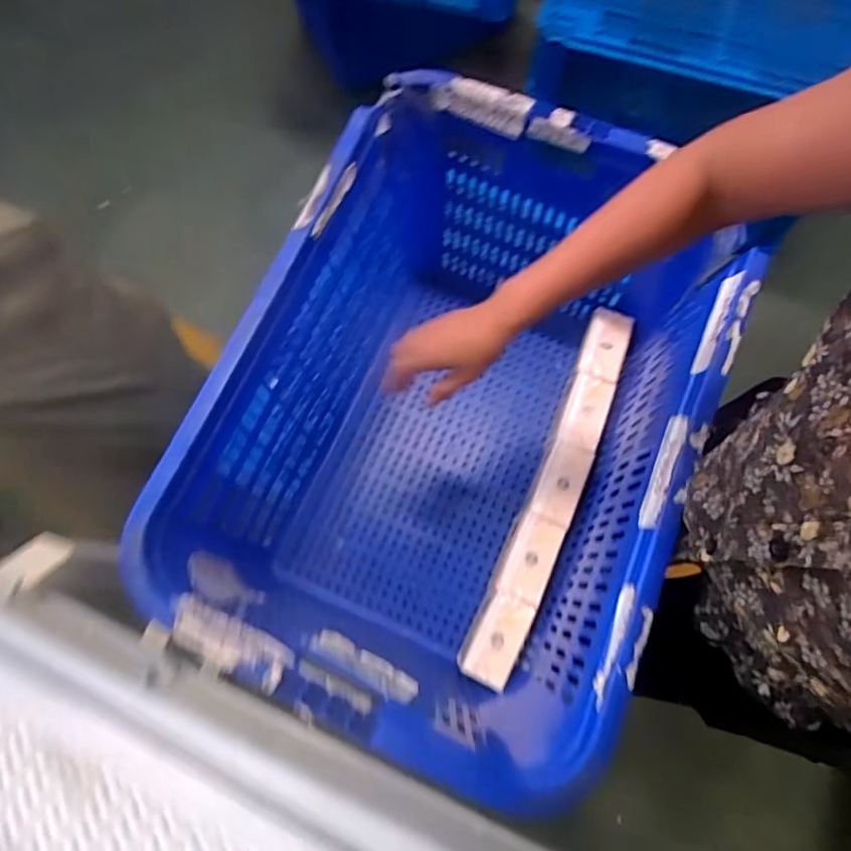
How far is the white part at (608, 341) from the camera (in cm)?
90.1
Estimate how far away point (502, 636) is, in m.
0.77
